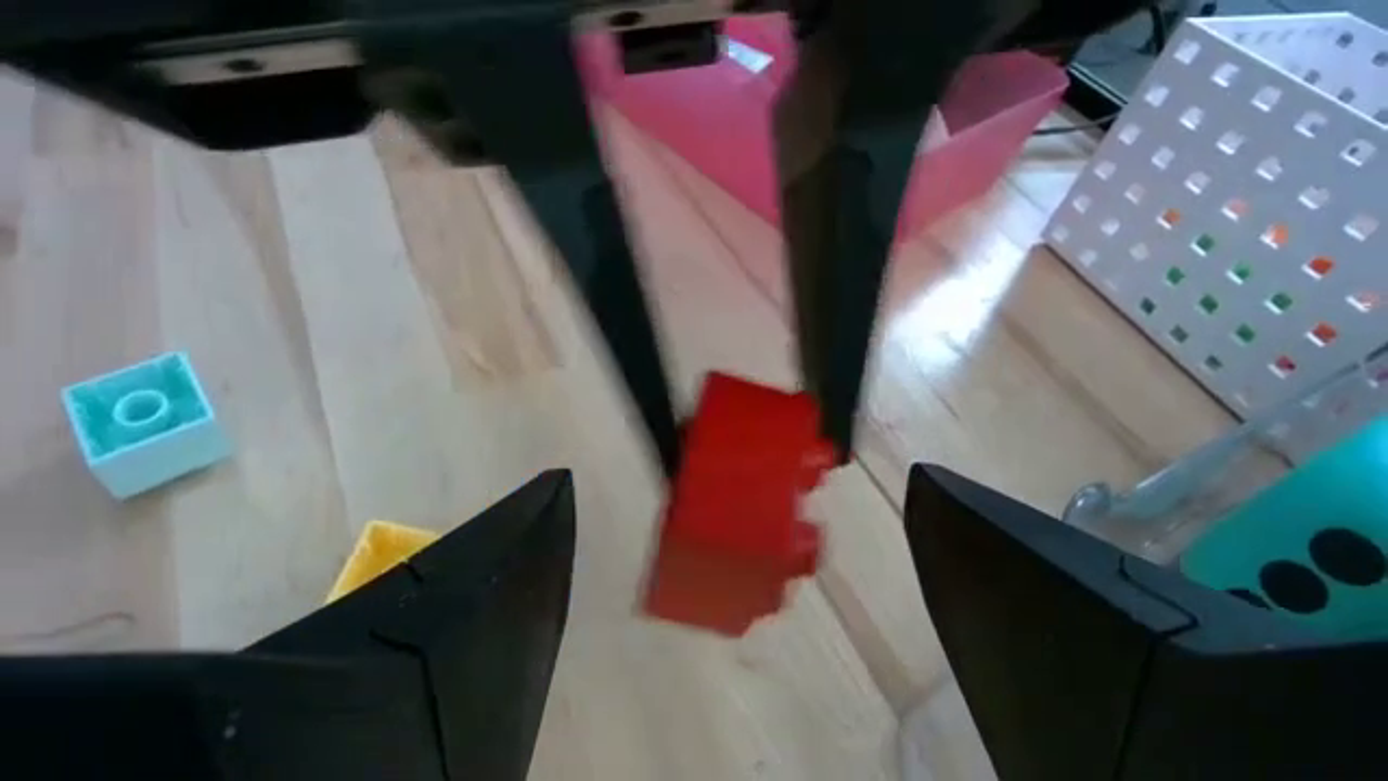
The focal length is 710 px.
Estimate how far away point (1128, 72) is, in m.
0.519
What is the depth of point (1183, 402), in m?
0.328
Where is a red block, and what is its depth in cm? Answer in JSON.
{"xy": [740, 543], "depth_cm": 10.0}
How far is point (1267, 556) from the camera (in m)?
0.216
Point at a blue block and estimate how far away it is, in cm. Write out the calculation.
Pixel: (142, 419)
Opposite edges: (123, 369), (167, 480)
Size in the image = sqrt((167 - 123)^2 + (480 - 369)^2) = 119 px
Physical size ≈ 3.7 cm
Distance from the camera = focal length * physical size / size in the image = 710 * 3.7 / 119 = 22.1 cm
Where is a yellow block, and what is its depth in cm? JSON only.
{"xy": [387, 543], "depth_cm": 19.5}
